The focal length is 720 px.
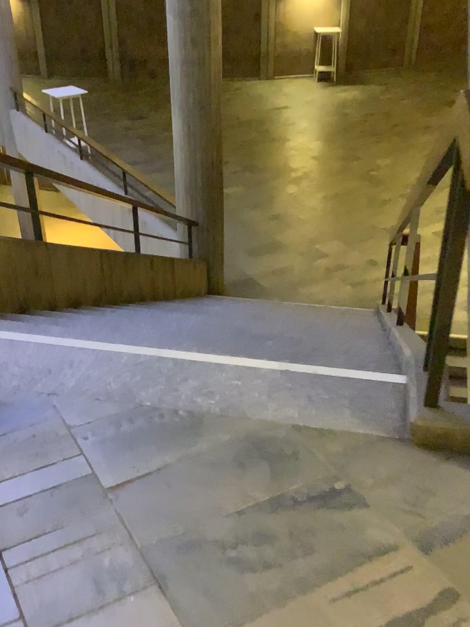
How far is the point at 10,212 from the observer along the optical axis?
3.65 meters

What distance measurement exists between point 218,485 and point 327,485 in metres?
0.30

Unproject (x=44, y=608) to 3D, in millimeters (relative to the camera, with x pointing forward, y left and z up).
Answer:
(1590, 429, -665)

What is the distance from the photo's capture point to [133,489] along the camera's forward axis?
76.3 inches

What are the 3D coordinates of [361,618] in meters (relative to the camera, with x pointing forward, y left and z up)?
(1.58, -0.28, -0.67)

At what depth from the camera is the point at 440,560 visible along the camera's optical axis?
67.9 inches

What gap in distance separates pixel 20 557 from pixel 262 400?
890 mm

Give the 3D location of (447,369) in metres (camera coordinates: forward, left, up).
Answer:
(2.37, -0.69, -0.18)

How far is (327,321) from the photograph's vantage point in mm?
3850

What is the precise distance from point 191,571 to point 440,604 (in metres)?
0.57

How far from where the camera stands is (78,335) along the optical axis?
111 inches

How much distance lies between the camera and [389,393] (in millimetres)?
2313

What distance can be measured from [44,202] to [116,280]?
0.73 m

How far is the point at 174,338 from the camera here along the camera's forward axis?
2991 millimetres

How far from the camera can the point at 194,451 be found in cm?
208

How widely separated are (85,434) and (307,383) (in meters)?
0.73

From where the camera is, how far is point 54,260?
4083 mm
